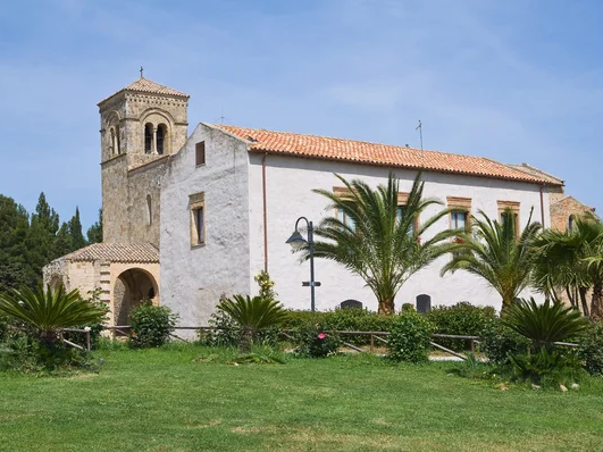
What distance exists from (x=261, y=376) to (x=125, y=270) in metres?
23.9

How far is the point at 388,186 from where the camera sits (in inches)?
919

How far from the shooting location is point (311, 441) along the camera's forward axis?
871 centimetres

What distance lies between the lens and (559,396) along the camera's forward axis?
1237cm

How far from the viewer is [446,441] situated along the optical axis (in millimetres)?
8709

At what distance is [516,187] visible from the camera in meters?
34.0

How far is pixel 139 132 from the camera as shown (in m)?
45.4

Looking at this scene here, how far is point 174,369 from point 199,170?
1500 centimetres

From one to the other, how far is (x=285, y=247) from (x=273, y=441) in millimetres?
18869

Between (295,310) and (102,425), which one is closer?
(102,425)

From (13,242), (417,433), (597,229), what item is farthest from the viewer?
(13,242)

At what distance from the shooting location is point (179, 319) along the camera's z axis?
31.1 meters

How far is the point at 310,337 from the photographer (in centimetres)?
1912

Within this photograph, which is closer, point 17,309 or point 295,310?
point 17,309

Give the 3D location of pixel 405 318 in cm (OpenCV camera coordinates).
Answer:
(231, 204, 1793)

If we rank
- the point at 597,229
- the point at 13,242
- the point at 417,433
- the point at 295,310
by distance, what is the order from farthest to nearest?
the point at 13,242 → the point at 295,310 → the point at 597,229 → the point at 417,433

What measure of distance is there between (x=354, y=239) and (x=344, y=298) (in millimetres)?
4965

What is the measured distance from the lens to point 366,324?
21622mm

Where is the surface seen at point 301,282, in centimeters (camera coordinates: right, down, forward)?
(0, 191, 2755)

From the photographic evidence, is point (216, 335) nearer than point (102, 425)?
No

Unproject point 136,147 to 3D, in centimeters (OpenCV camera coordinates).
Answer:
(-916, -439, 4533)

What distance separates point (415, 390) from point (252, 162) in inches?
596

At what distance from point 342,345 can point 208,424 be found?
10.6 metres
